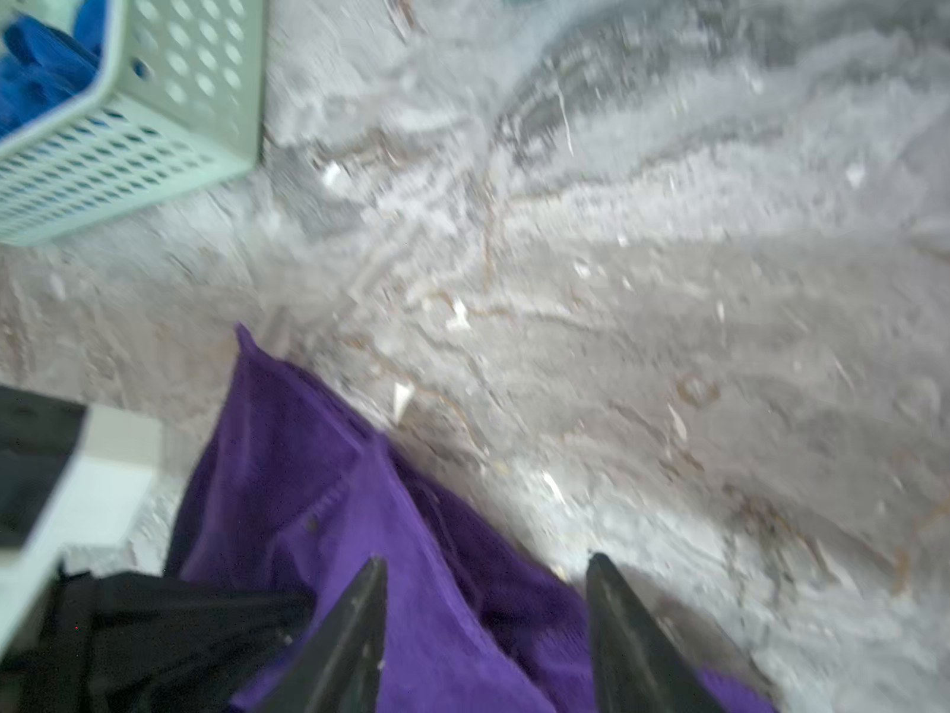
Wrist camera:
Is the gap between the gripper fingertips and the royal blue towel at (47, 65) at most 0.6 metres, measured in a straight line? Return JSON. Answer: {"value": true}
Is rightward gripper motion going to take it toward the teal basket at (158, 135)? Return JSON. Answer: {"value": false}
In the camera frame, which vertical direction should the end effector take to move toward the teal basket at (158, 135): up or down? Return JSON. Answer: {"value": "up"}
